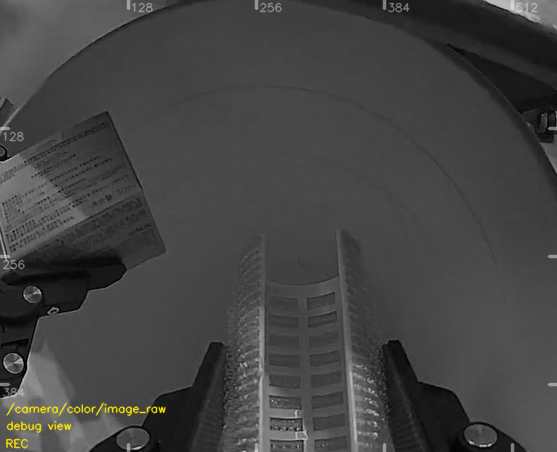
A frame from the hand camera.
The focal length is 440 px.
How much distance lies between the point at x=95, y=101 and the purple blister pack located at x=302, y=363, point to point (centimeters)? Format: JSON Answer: {"result_cm": 14.2}
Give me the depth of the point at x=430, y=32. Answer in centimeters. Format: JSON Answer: {"result_cm": 7.4}
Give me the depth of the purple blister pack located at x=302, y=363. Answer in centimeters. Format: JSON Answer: {"result_cm": 10.3}
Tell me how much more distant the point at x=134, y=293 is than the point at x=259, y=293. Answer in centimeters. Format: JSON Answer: {"result_cm": 6.6}
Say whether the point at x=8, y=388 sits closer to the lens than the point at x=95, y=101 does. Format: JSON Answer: {"result": true}
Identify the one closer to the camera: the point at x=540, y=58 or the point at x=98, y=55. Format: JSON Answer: {"result": "point at x=540, y=58"}
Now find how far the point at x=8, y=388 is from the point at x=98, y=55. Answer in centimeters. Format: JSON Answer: {"result_cm": 13.2}
